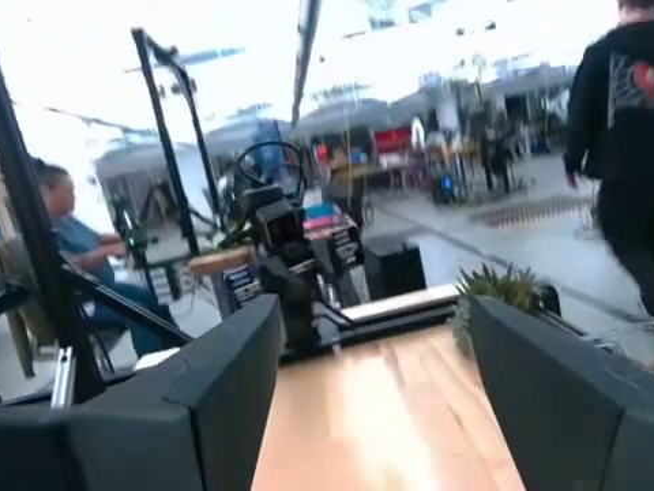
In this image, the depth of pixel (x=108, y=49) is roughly 374.0 cm.
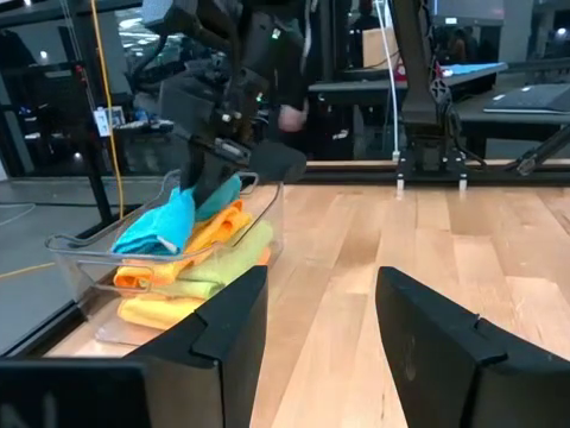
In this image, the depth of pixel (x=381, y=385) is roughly 28.8 cm.
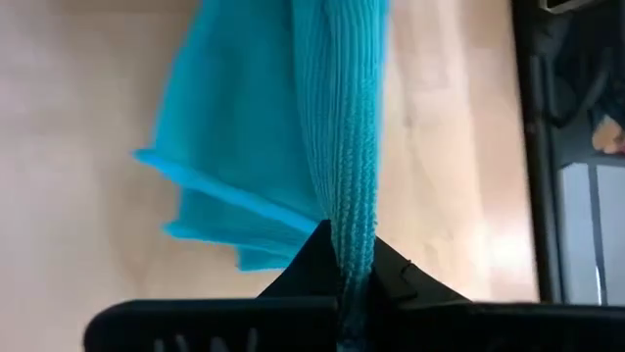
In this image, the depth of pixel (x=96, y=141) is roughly 11.7 cm.
